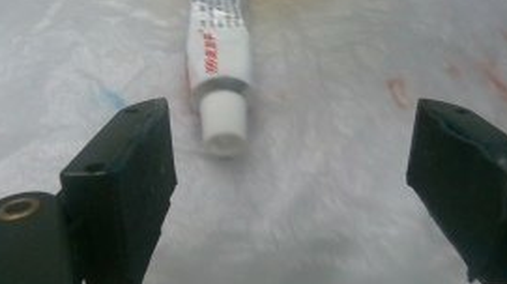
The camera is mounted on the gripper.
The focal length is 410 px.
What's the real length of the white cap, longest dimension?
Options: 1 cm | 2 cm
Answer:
2 cm
